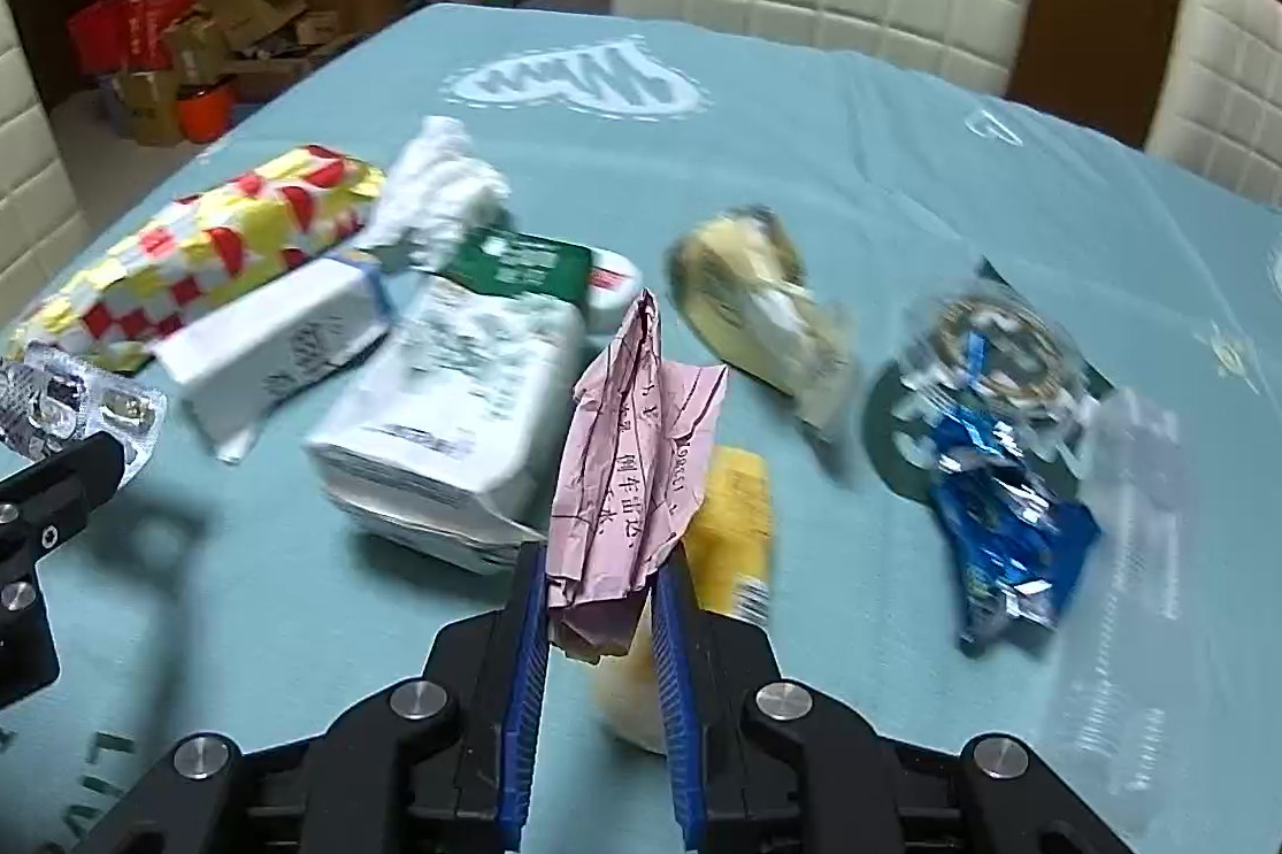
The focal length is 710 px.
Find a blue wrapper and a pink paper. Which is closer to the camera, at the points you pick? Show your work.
Blue wrapper: pixel (1021, 546), depth ~ 17.6 cm
Pink paper: pixel (638, 443), depth ~ 12.5 cm
Depths: 12.5 < 17.6
Answer: pink paper
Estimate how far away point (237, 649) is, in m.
0.17
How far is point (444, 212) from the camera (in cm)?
27.1
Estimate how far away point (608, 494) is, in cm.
11.9
